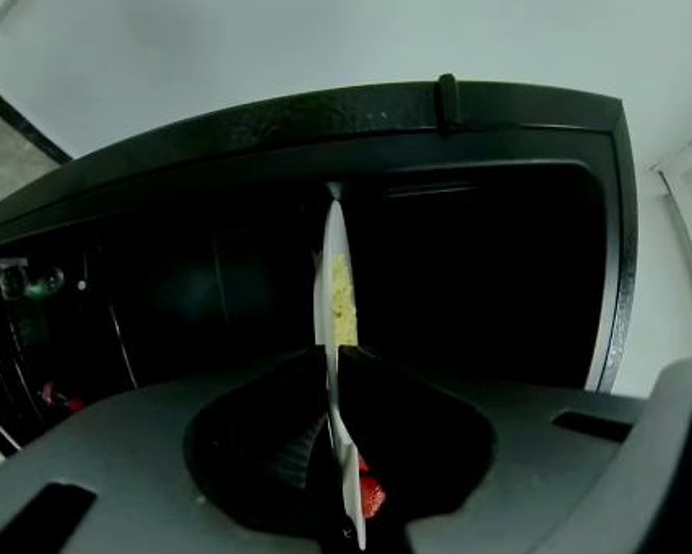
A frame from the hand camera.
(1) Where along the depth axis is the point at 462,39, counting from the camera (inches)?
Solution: 12.2 in
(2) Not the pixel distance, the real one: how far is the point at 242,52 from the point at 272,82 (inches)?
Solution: 3.2 in
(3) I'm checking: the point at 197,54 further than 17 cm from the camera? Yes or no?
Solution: Yes
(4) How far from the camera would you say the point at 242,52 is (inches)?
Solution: 12.2 in
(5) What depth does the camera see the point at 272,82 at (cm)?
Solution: 36.6 cm
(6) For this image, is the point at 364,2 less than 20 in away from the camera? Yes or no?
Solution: Yes
